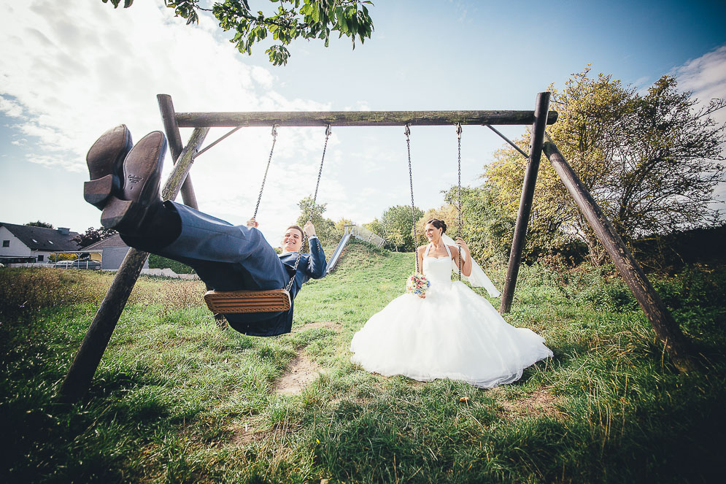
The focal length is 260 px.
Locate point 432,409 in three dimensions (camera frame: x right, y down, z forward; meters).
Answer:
(0.62, 1.50, 2.29)

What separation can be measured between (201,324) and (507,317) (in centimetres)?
543

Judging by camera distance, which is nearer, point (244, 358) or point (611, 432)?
point (611, 432)

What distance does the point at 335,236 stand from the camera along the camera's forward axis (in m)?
19.7

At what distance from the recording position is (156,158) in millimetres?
1662

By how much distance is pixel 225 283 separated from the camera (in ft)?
7.80

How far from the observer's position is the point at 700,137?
271 inches

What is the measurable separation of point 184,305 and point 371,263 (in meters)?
11.1

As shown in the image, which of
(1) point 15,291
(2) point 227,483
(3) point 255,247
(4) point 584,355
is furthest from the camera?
(1) point 15,291

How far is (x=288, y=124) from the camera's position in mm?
3342

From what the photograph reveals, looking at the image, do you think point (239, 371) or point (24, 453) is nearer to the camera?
point (24, 453)

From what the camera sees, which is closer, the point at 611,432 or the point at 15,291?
the point at 611,432

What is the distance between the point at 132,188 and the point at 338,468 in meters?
2.24

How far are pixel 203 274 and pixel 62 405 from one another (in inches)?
57.2

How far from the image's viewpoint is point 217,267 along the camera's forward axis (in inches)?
89.0

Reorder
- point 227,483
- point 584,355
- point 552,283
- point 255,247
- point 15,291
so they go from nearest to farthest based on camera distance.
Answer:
1. point 227,483
2. point 255,247
3. point 584,355
4. point 15,291
5. point 552,283

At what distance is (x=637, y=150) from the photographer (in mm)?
7266

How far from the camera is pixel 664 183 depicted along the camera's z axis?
7.04 meters

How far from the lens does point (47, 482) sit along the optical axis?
144 centimetres

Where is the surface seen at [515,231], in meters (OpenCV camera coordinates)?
(2.37, -0.17, 3.97)

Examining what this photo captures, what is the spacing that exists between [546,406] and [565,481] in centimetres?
95

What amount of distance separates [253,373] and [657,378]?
390 cm

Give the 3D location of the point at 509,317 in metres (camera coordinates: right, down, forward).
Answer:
(2.65, 1.36, 4.62)
